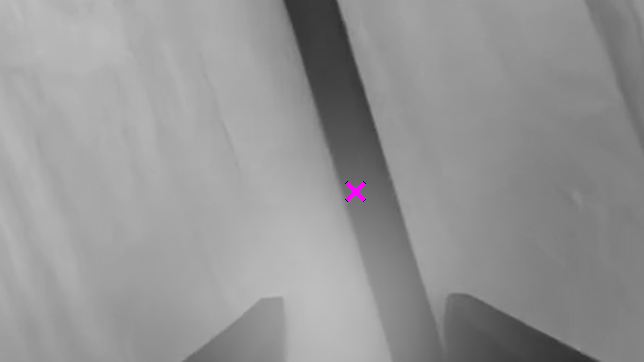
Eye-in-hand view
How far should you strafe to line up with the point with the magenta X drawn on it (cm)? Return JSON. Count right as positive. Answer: {"right_cm": -0.2}
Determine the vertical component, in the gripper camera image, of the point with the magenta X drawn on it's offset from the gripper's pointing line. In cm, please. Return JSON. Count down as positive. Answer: {"down_cm": -2.6}
